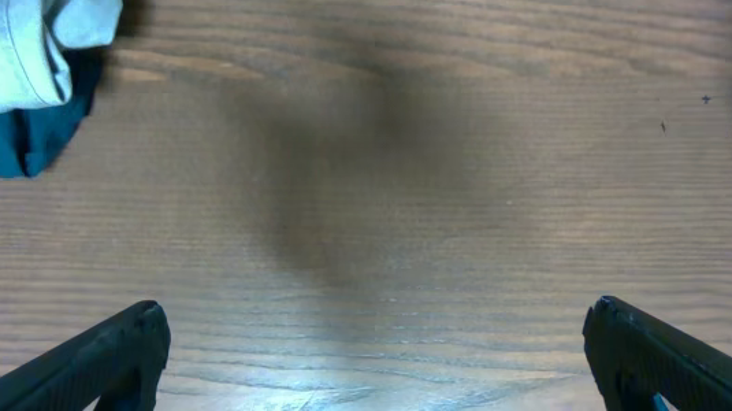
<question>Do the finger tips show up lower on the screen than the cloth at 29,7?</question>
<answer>yes</answer>
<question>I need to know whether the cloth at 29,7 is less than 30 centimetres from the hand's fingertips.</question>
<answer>yes</answer>
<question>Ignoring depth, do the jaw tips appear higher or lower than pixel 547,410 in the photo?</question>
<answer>higher</answer>
